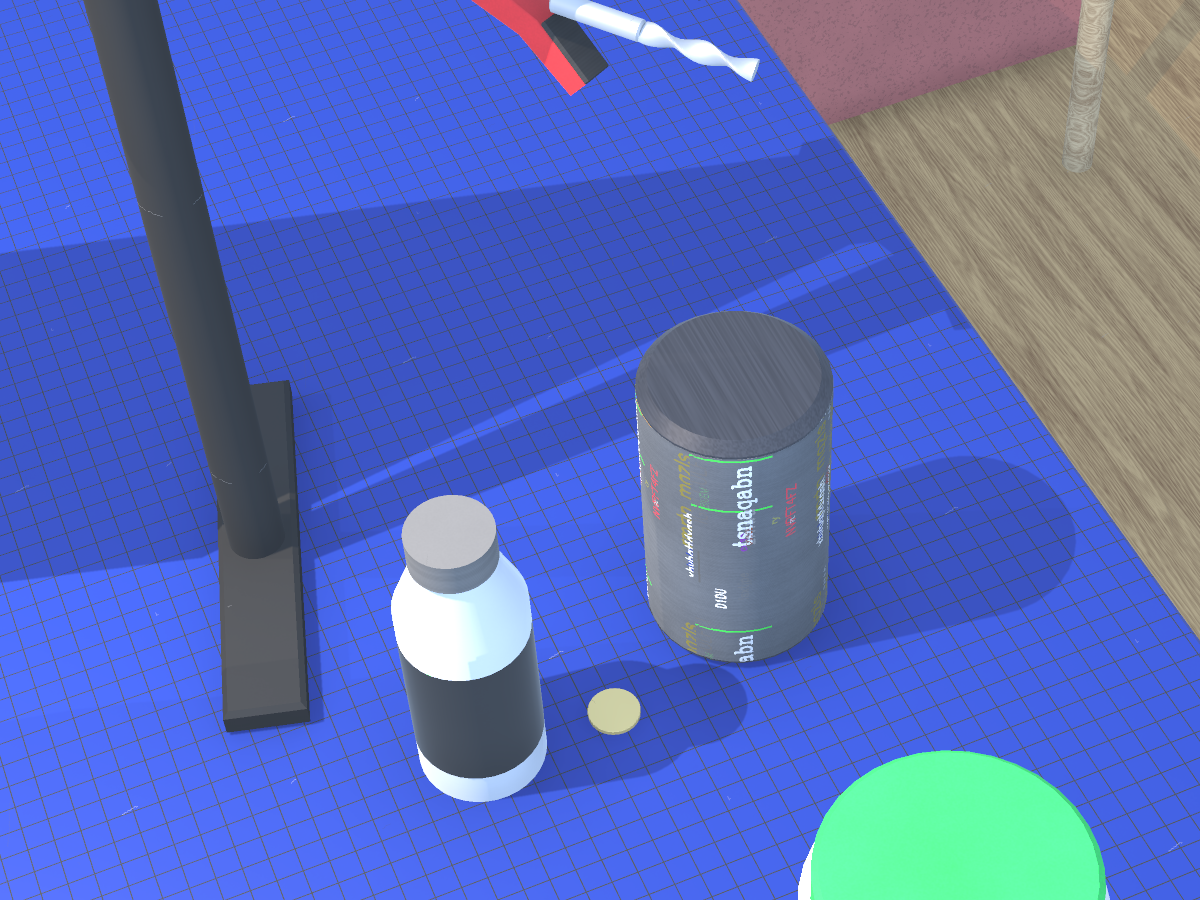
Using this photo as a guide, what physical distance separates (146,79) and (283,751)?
257mm

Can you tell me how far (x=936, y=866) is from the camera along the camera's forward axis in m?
0.669

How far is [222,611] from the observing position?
89.7 cm

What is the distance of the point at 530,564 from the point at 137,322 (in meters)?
0.213

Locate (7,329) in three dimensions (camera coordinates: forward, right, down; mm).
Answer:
(1013, -246, -50)

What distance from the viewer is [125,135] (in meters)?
0.754

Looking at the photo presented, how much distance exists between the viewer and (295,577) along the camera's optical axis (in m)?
0.905

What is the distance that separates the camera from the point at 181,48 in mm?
1125

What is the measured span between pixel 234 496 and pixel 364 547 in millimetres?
65

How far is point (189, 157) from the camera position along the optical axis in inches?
30.23

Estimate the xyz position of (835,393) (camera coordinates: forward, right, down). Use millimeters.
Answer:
(966, 93, -22)

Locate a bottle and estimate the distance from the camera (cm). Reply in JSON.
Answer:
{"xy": [468, 653], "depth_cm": 78.6}

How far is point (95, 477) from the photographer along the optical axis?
0.957 m

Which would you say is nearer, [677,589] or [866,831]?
[866,831]

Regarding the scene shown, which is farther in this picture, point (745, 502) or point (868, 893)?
point (745, 502)

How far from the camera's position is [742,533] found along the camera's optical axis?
822 mm

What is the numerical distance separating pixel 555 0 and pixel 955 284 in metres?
1.445

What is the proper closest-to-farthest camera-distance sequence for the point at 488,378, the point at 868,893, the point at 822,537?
the point at 868,893
the point at 822,537
the point at 488,378
